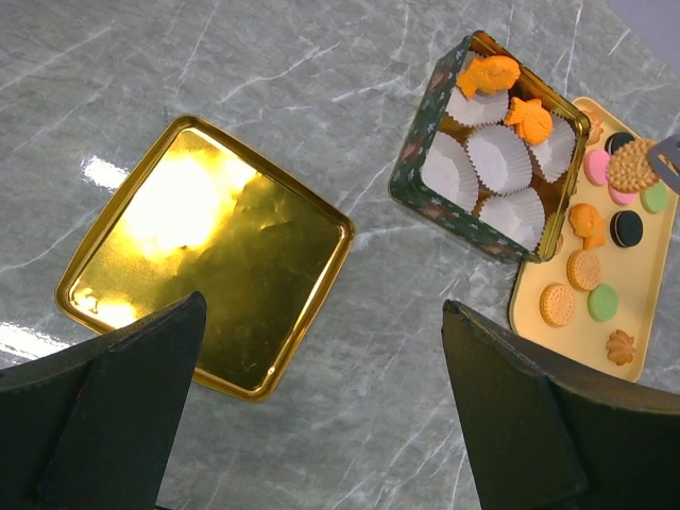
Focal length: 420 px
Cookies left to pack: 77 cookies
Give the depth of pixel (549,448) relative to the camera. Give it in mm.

73

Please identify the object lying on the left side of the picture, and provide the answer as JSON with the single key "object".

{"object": "shiny gold rectangular tray or lid"}

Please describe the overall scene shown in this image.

A grey, marble-patterned surface is seen from above, with dark gripper fingers reaching in from the bottom corners. An open patterned tin holding white paper cups and two orange fish-shaped pieces stands towards the upper right, partly over a cream-coloured tray of assorted cookies. A shiny gold rectangular piece lies on the left.

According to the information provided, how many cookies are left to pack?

There are 77 cookies left to pack.

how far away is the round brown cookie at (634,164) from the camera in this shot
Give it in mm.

368

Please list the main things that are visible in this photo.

Gold tray or lid, tin, paper cups, cookies, cream-coloured tray, gripper fingers

